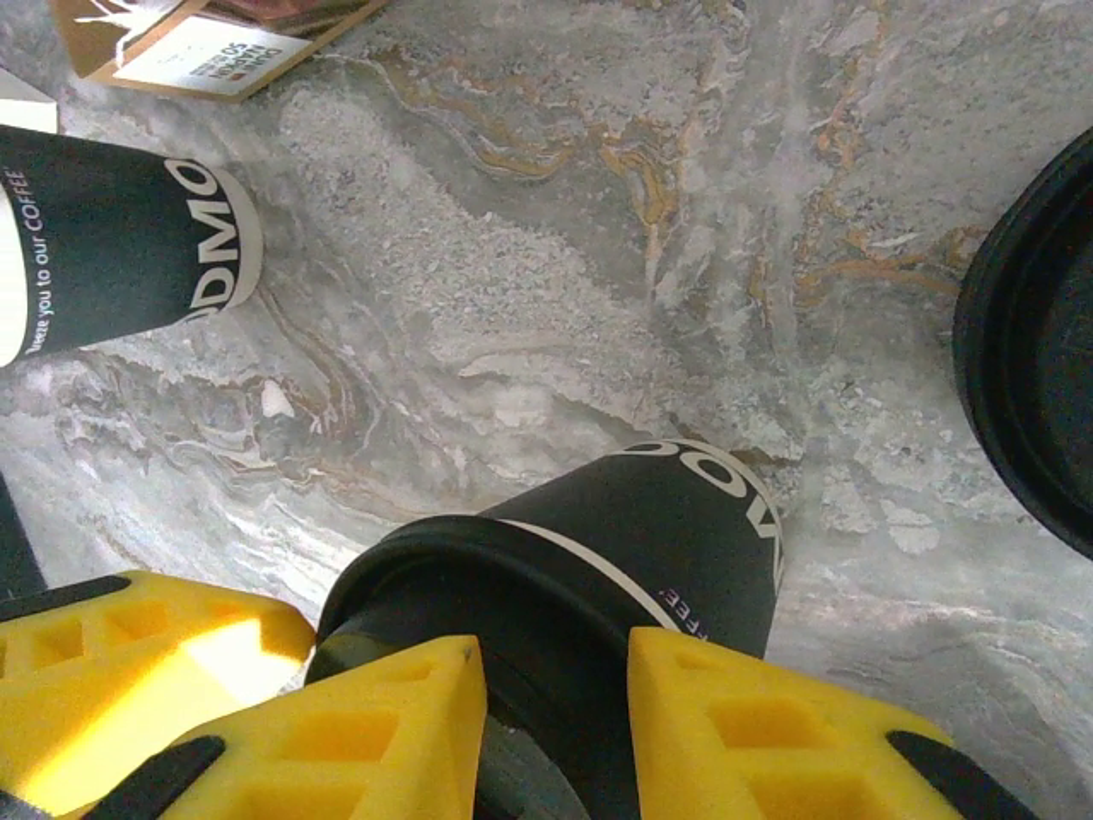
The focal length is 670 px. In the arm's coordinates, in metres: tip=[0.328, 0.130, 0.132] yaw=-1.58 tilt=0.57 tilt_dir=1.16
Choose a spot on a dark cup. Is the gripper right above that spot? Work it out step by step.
Dark cup: at (666, 528)
Going straight down, the gripper lands at: (588, 630)
Offset right in the image: about -0.002 m
Offset up in the image: about 0.002 m
Image right, in the arm's axes = (cos(yaw), sin(yaw)) = (cos(-1.58), sin(-1.58)) = (-0.009, -1.000)
Image up, in the arm's axes = (-sin(yaw), cos(yaw)) = (1.000, -0.009)
Move = offset right * image right + offset up * image up = -0.002 * (-0.009, -1.000) + 0.002 * (1.000, -0.009) = (0.002, 0.002) m
Goal = tip + move = (0.328, 0.130) + (0.002, 0.002) = (0.330, 0.132) m
Length of the move = sqrt(0.002^2 + 0.002^2) = 0.003 m
Lined up (within 0.02 m)? 0.003 < 0.02, so yes
